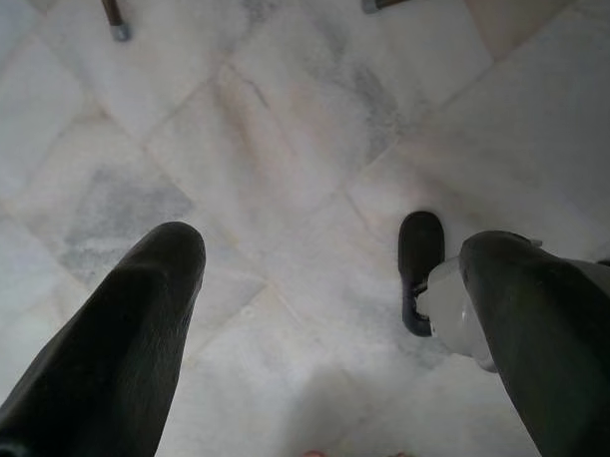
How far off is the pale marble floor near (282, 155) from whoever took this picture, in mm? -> It's roughly 633 millimetres from the lens.
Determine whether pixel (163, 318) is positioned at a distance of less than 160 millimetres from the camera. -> Yep.
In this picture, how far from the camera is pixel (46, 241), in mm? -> Estimated at 687 millimetres.
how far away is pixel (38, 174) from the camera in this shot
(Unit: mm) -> Roughly 677 millimetres from the viewpoint.
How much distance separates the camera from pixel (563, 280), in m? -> It's about 0.07 metres away.
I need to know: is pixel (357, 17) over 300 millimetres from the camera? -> Yep.
